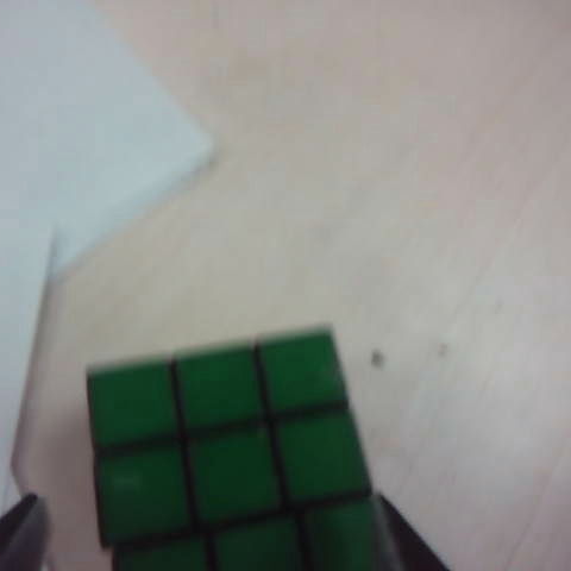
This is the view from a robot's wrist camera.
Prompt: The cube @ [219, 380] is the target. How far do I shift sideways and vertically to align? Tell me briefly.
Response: Needs 1 millimetre right and 4 millimetres up to point at the cube @ [219, 380].

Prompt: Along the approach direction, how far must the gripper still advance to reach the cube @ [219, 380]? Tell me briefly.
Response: About 29 millimetres.

